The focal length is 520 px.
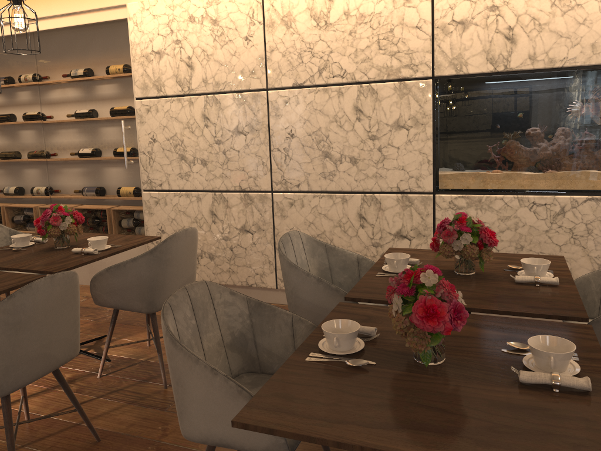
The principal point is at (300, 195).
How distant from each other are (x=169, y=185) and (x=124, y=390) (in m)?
1.93

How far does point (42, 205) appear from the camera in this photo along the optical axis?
5090mm

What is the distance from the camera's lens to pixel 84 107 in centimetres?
471

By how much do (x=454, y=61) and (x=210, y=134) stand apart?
196 cm

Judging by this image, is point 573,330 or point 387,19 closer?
point 573,330

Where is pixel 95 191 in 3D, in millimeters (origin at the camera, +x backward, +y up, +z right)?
(-4803, 38, -1896)

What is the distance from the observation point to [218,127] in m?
4.18

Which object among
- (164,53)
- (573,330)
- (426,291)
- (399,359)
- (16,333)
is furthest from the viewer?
(164,53)

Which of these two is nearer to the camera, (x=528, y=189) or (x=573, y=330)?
(x=573, y=330)

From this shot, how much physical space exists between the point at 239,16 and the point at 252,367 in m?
2.82

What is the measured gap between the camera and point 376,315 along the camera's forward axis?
1.94 meters

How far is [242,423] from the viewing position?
4.15 feet

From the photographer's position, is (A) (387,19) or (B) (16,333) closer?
(B) (16,333)

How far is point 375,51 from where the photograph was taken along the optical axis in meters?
3.64

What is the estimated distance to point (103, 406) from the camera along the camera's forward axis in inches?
108

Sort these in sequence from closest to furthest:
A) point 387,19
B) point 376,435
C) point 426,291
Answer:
1. point 376,435
2. point 426,291
3. point 387,19

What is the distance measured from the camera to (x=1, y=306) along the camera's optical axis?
1957 mm

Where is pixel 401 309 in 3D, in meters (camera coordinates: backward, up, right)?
(-1.51, -0.33, 0.29)

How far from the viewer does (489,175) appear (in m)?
3.49

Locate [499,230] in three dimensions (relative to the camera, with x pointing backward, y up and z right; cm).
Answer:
(-350, -24, 134)

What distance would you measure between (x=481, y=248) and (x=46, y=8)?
436 cm

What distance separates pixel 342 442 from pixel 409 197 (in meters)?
2.67

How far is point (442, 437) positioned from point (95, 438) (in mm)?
1922
